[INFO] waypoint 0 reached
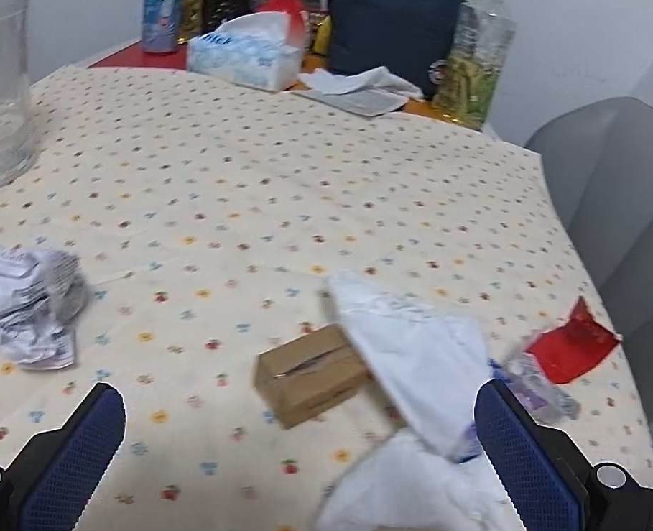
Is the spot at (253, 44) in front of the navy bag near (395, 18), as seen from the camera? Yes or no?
yes
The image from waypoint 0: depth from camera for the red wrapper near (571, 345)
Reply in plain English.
That's 28.1cm.
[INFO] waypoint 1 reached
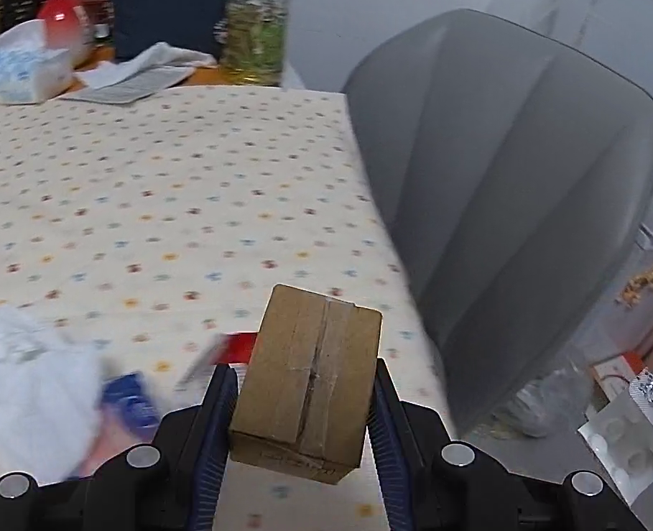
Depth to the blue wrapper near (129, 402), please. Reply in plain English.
Depth: 17.4cm.
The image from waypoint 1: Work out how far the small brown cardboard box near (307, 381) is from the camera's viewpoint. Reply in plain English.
About 10.6cm from the camera.
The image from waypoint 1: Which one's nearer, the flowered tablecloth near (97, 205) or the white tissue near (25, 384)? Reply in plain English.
The white tissue is closest.
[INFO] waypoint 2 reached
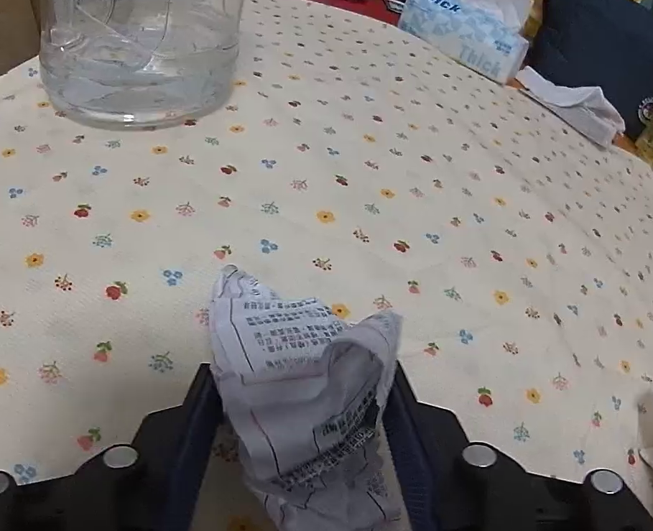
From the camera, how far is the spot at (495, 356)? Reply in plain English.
I'd estimate 17.3cm.
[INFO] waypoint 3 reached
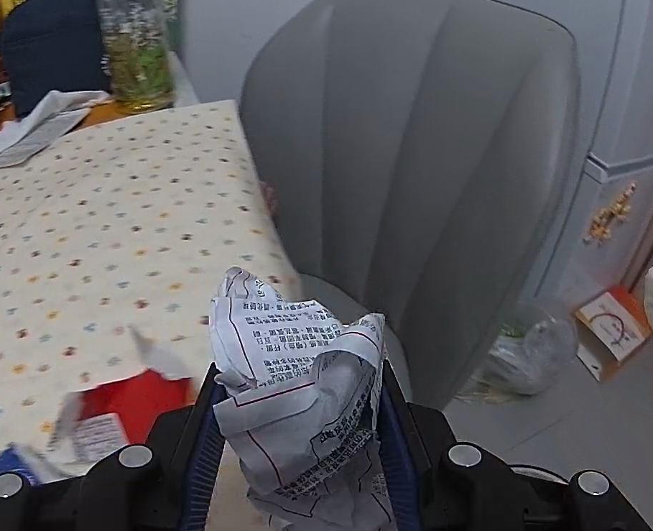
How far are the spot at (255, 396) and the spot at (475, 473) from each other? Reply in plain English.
~4.8cm
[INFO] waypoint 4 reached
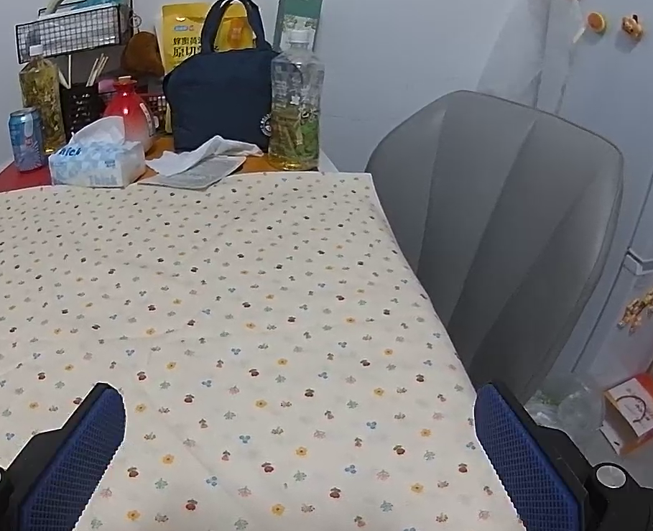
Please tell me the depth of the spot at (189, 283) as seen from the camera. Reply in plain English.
It's 43.1cm away.
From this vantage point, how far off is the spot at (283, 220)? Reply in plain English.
Somewhere near 56.6cm.
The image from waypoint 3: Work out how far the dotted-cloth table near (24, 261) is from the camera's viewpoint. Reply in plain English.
29.8cm from the camera.
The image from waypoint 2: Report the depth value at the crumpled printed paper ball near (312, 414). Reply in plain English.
Estimated at 9.3cm.
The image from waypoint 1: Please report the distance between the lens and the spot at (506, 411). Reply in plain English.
Around 96.8cm.
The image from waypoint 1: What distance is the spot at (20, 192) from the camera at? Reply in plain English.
Around 30.7cm.
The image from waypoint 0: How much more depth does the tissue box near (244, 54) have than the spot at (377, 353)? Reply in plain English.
Depth difference is 31.1cm.
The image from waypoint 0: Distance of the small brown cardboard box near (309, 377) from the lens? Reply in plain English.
Close to 19.9cm.
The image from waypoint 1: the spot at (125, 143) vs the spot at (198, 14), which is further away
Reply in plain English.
The spot at (198, 14) is the more distant one.
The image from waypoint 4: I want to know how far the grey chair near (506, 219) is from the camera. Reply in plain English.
69.3cm or so.
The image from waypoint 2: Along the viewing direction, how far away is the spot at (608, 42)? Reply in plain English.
About 45.6cm from the camera.
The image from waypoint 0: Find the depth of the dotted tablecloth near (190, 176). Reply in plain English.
Somewhere near 35.7cm.
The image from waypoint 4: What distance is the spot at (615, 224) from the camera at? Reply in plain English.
Depth: 51.9cm.
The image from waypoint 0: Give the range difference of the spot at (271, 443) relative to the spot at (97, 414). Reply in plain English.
The spot at (271, 443) is farther by 10.5cm.
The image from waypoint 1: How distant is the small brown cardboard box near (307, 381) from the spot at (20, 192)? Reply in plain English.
Straight line: 33.7cm.
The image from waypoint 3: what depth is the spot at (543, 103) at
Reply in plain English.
Maybe 37.5cm.
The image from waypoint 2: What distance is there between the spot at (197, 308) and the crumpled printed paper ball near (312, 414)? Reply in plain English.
About 7.2cm, straight-line.
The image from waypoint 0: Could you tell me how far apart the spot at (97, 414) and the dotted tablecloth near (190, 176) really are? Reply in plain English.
Roughly 29.5cm in a straight line.
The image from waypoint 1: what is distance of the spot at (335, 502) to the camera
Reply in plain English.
Roughly 18.1cm from the viewpoint.
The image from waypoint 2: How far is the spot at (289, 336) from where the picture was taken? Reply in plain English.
11.2cm or so.
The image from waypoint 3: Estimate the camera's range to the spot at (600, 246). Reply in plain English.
I'd say 98.3cm.
